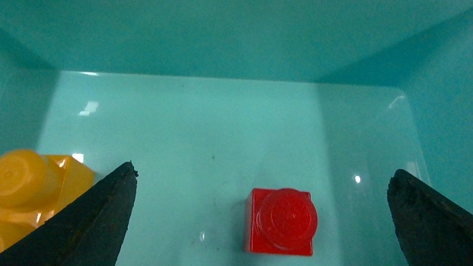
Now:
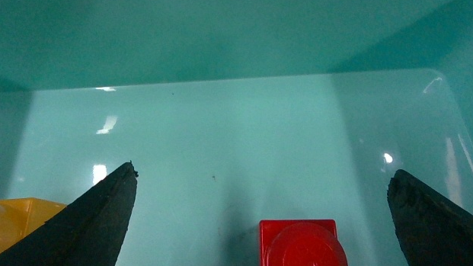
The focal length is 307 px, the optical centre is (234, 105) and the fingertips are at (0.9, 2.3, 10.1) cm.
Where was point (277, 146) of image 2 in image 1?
[267, 138]
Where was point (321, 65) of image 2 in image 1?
[308, 76]
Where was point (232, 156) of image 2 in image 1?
[229, 142]
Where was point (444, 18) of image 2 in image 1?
[408, 48]
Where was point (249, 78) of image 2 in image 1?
[248, 80]
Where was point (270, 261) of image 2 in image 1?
[260, 214]
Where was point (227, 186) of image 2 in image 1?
[223, 165]
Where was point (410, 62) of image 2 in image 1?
[380, 81]
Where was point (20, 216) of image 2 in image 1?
[60, 168]
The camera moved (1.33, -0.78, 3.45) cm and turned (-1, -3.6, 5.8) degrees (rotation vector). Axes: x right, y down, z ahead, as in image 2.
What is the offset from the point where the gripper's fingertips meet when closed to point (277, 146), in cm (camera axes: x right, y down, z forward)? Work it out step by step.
Same point in image 1: (267, 138)
Lens distortion: small
Corrected for the turn = (267, 138) rotated by (1, 3.6, -5.8) degrees = (290, 128)
Disparity in y = 128 - 146 = -18 px
Pixels from centre = 128 - 105 = 23 px
Depth = (focal length * move down - pixels from centre * move ahead) / disparity = (307 * (-0.78) - 23 * 3.45) / (-18) = (-239.46 - 79.35) / (-18) = -318.81 / (-18) = 17.7 cm
Right of the camera = (x - centre x) * depth / focal length = (277 - 234) * 17.7 / 307 = 2.5 cm
Down from the camera = (y - centre y) * depth / focal length = (146 - 105) * 17.7 / 307 = 2.4 cm
Offset = (right, down, depth) - fingertips = (2.5, 2.4, 17.7) - (0.9, 2.3, 10.1) = (1.6, 0.1, 7.6) cm
Between the fingers? no
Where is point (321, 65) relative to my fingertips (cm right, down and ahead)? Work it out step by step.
Same point in image 1: (308, 76)
Lens distortion: small
Corrected for the turn = (308, 76) rotated by (1, 3.6, -5.8) degrees = (325, 62)
Disparity in x = 325 - 321 = 4 px, too small to triangulate
Depth ~ 18.5 cm
Right of the camera = (x - centre x) * depth / focal length = (321 - 234) * 18.5 / 307 = 5.2 cm
Down from the camera = (y - centre y) * depth / focal length = (65 - 105) * 18.5 / 307 = -2.4 cm
Offset = (right, down, depth) - fingertips = (5.2, -2.4, 18.5) - (0.9, 2.3, 10.1) = (4.3, -4.7, 8.4) cm
Between the fingers? no
